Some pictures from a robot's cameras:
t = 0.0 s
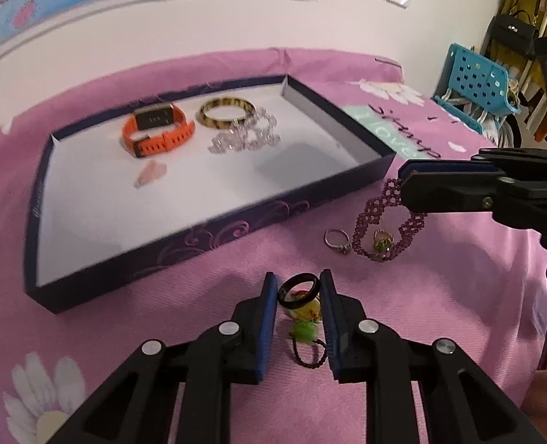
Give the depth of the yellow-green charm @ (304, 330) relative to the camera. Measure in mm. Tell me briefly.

About 127 millimeters.

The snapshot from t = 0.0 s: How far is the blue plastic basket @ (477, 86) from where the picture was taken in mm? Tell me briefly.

The camera is 538 millimeters from the blue plastic basket @ (477, 86).

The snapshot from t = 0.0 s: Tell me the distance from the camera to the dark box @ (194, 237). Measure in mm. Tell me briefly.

It's about 140 millimeters away.

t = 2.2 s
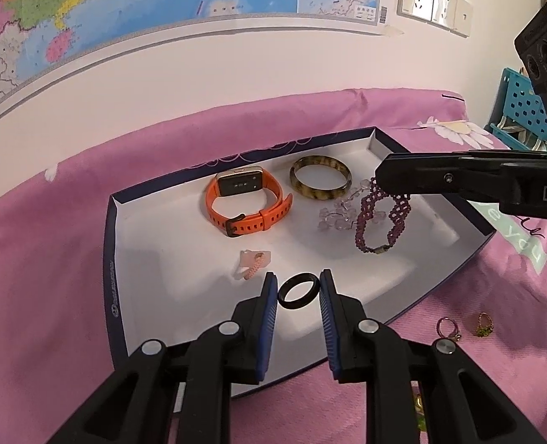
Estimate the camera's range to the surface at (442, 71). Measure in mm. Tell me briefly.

I'd say 380 millimeters.

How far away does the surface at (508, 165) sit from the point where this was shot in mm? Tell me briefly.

61 millimeters or so.

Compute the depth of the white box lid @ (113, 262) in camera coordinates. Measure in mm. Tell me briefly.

Its depth is about 164 millimeters.

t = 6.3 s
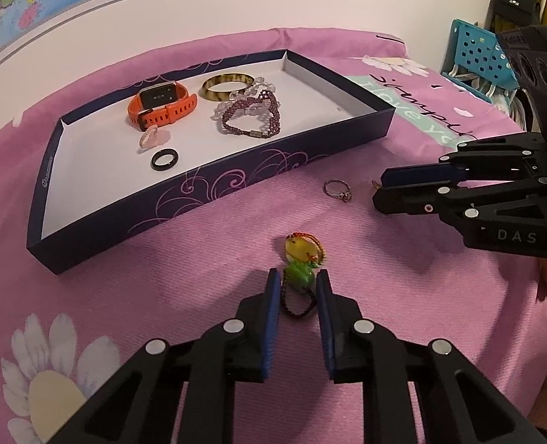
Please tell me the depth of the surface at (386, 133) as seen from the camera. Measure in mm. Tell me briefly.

Depth: 211 millimeters.

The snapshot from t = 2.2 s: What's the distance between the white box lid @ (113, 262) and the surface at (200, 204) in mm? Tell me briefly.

roughly 95 millimeters

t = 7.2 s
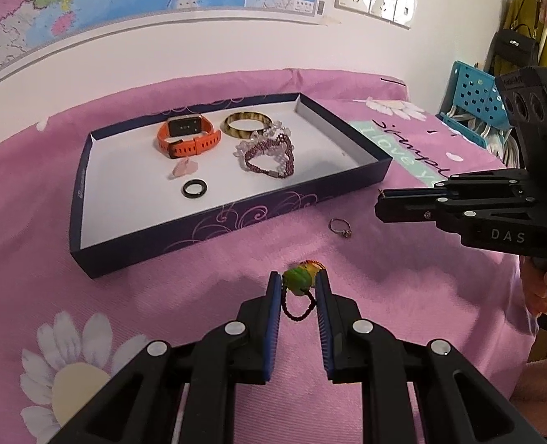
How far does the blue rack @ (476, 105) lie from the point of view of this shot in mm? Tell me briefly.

Depth: 597 millimeters.

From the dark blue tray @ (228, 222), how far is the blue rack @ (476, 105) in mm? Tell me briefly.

Around 911 millimeters, point to point.

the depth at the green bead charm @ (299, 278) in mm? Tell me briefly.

It's roughly 123 millimeters from the lens.

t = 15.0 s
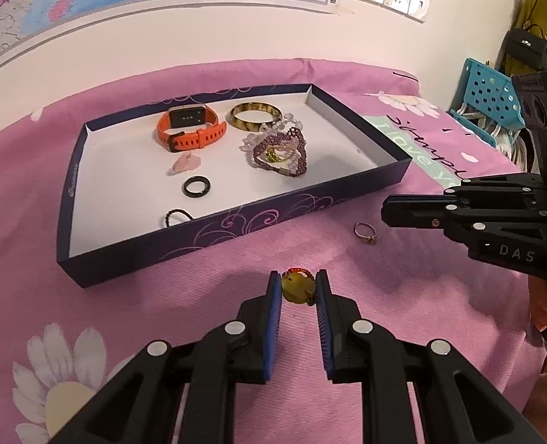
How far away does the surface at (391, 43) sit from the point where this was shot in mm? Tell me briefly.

It's roughly 420 millimeters from the lens.

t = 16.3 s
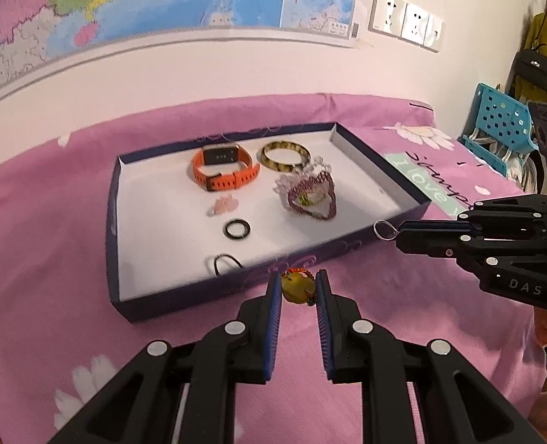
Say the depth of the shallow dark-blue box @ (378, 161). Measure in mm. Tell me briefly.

292 millimeters or so.

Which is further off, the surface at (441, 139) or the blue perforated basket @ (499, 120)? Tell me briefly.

It would be the blue perforated basket @ (499, 120).

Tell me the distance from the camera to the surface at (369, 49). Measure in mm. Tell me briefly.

Estimated at 379 millimeters.

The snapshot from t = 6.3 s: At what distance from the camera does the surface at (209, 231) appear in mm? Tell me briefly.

Approximately 150 millimeters.

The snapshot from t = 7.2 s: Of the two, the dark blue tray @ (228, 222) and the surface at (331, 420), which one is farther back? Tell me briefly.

I think the dark blue tray @ (228, 222).

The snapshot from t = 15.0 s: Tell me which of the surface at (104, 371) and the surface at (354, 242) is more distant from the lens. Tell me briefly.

The farther one is the surface at (354, 242).

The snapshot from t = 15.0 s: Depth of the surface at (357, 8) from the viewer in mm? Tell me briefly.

About 331 millimeters from the camera.

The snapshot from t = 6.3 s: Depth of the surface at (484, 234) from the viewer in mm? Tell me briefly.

Estimated at 88 millimeters.

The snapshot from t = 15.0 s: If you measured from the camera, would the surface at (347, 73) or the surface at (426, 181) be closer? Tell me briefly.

The surface at (426, 181) sits closer.

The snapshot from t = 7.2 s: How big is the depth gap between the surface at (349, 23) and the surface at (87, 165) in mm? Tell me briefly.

The gap is 169 millimeters.

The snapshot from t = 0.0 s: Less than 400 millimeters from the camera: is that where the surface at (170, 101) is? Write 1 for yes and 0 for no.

1

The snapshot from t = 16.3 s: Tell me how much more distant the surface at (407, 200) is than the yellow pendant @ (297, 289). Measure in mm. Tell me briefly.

About 142 millimeters.

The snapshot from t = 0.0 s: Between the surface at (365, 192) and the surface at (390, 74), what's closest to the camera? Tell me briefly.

The surface at (365, 192), I think.

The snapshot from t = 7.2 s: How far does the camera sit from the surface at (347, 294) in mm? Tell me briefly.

Estimated at 168 millimeters.

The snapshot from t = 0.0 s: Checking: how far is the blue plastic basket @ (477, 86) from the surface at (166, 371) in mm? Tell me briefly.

About 957 millimeters, straight-line.

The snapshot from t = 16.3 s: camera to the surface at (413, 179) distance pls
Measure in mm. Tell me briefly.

316 millimeters.

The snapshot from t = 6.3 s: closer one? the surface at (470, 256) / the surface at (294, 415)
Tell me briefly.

That's the surface at (294, 415).

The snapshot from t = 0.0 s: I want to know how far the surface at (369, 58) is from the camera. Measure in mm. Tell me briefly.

The surface at (369, 58) sits about 440 millimeters away.

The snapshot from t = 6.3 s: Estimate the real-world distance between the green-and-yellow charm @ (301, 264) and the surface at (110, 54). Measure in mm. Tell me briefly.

Roughly 364 millimeters in a straight line.

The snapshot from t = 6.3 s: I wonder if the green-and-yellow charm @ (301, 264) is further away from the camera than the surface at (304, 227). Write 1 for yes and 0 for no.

0

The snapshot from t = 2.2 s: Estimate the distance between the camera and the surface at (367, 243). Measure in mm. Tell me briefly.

Close to 197 millimeters.

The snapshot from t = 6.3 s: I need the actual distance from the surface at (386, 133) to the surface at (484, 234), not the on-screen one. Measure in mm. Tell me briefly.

I get 152 millimeters.

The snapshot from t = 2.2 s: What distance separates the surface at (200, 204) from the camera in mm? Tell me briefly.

Depth: 228 millimeters.

